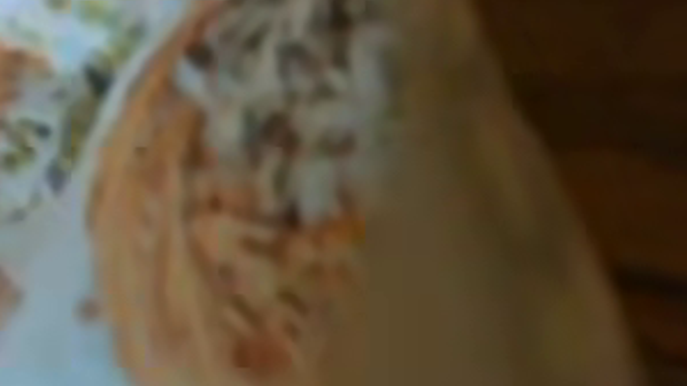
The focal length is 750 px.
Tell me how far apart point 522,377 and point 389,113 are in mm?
25

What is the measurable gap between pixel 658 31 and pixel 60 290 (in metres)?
0.05

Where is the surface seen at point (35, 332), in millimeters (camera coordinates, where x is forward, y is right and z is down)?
(62, -27, 12)

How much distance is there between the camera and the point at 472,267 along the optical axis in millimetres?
65

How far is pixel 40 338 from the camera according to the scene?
62 mm

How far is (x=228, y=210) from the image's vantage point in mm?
62

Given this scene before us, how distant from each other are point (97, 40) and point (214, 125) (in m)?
0.02

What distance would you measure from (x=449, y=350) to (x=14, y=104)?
47 millimetres

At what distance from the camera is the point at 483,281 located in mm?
65

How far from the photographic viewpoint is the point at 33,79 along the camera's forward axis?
2.78 inches

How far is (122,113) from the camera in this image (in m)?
0.07

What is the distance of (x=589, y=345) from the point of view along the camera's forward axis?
0.229ft

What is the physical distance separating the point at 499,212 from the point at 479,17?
1.6 cm

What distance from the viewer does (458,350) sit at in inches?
2.49

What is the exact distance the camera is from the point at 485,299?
0.213 feet

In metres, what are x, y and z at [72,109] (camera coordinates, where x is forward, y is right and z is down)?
(0.068, -0.025, -0.008)

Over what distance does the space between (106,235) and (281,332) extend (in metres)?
0.02

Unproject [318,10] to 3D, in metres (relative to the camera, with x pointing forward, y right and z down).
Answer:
(0.063, -0.002, -0.015)
